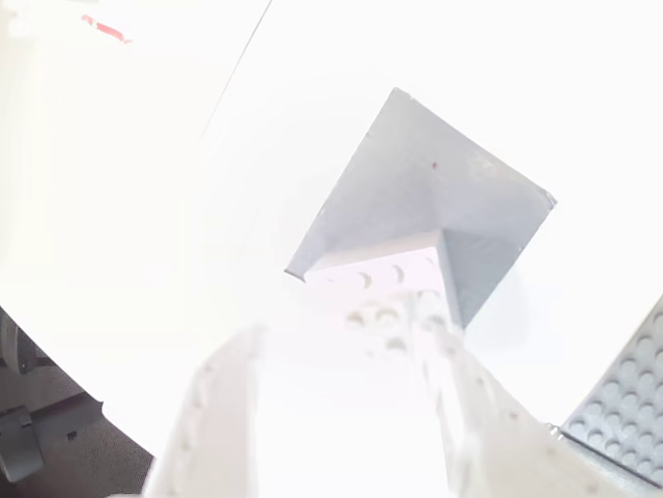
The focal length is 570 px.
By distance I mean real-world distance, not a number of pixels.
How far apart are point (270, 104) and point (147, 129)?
42 millimetres

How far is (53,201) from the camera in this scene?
0.17m

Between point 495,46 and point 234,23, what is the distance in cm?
7.2

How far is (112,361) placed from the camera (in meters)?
0.18

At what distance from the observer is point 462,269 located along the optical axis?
5.85 inches

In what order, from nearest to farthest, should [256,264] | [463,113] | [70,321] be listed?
[463,113], [256,264], [70,321]

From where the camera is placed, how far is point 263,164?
15.4 cm

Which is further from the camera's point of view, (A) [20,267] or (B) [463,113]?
(A) [20,267]

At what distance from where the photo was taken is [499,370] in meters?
0.15

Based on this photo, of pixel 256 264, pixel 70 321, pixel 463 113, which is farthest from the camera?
pixel 70 321

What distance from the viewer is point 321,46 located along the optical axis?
0.14 meters

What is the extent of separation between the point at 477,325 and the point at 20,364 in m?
0.33

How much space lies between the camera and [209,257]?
16.4cm

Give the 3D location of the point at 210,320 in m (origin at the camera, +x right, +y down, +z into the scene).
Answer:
(-0.047, 0.029, 0.169)

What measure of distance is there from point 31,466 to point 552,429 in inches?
8.77

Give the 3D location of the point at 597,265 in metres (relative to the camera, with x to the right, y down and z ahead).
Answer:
(0.063, 0.010, 0.140)

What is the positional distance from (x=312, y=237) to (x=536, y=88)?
0.237 feet

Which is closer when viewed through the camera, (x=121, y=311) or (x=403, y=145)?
(x=403, y=145)

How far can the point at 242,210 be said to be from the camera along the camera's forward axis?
158mm

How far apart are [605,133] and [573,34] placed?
0.03 metres

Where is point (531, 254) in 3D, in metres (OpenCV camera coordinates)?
(0.044, 0.007, 0.144)

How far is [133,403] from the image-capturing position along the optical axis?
186mm
